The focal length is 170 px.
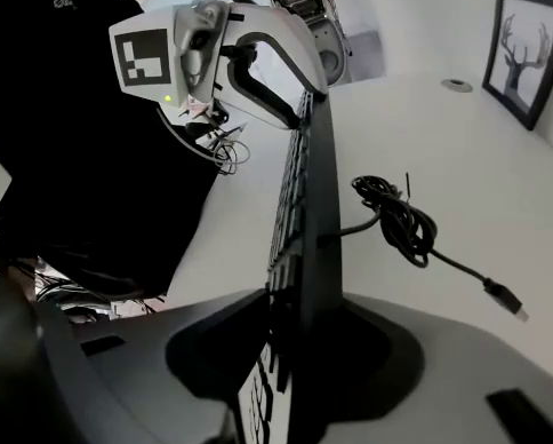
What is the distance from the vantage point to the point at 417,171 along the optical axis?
0.152 meters

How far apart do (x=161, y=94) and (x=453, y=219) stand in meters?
0.296

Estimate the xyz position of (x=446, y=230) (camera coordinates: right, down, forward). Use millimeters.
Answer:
(152, 11, 114)

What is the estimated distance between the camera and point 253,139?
1.215 feet

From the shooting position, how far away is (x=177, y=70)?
0.354 ft

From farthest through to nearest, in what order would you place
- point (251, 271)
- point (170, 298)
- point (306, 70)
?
point (170, 298) > point (251, 271) > point (306, 70)

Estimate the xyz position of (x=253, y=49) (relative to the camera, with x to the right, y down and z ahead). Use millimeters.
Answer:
(-25, -147, 108)

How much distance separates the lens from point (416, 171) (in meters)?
0.153

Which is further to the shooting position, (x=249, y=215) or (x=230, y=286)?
(x=249, y=215)

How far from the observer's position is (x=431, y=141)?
0.156m

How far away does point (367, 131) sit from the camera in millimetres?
217

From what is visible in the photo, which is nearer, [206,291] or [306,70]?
[306,70]

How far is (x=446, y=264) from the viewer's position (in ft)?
0.340

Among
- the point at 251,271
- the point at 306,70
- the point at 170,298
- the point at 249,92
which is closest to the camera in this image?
the point at 306,70

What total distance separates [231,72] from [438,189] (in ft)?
0.771

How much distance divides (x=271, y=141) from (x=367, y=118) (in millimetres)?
187

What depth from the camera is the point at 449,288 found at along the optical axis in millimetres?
95

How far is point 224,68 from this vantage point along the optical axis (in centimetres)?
12.1

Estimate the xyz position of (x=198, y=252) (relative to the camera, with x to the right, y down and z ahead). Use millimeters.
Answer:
(-124, 49, 266)

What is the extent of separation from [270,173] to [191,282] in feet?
0.674

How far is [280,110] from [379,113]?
19.3 centimetres

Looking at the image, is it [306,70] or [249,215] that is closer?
[306,70]

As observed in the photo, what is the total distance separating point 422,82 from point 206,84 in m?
0.401
